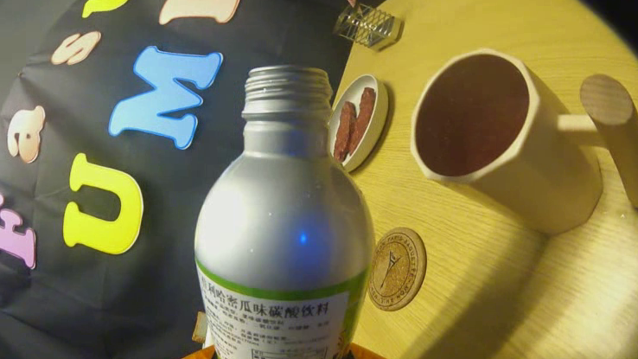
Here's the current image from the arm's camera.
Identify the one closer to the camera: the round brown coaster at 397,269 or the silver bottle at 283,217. the silver bottle
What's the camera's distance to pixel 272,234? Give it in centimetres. about 7.1 centimetres
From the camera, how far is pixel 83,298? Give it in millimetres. about 604 millimetres
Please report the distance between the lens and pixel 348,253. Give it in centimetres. about 7.7 centimetres
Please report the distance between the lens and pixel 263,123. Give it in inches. about 3.3 inches
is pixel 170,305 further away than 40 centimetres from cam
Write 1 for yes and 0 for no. 1
